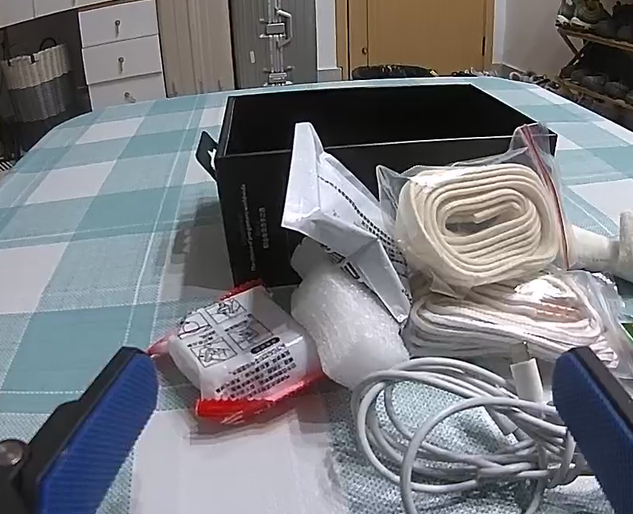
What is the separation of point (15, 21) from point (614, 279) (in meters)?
2.165

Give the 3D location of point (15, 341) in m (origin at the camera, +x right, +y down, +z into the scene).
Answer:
(-0.159, 0.048, 0.211)

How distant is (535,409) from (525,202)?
0.102 meters

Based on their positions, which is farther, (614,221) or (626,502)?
(614,221)

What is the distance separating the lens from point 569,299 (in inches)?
7.58

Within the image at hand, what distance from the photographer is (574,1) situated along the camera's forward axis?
145.6 cm

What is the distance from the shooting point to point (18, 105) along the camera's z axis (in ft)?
5.606

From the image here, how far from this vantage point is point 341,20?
87.66 inches

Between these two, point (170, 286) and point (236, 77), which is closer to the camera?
point (170, 286)

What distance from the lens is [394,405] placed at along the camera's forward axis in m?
0.178

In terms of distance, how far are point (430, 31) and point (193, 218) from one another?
244.4 cm

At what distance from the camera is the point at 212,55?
1.782 metres

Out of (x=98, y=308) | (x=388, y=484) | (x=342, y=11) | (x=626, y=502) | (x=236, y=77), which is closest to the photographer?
(x=626, y=502)

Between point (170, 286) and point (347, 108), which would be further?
point (347, 108)

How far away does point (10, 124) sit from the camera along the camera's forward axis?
72.06 inches

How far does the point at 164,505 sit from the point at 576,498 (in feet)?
0.463

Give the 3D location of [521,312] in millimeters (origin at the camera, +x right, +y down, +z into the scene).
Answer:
(89, 25, 192)

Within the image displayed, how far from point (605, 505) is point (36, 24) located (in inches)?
100.09

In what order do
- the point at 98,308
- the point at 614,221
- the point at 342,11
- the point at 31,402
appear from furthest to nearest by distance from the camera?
the point at 342,11, the point at 614,221, the point at 98,308, the point at 31,402

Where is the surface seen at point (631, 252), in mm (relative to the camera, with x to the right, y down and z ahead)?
(165, 1, 209)

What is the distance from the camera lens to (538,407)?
0.433ft

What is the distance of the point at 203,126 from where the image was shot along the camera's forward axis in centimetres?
49.3

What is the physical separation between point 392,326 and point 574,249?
12.1 centimetres
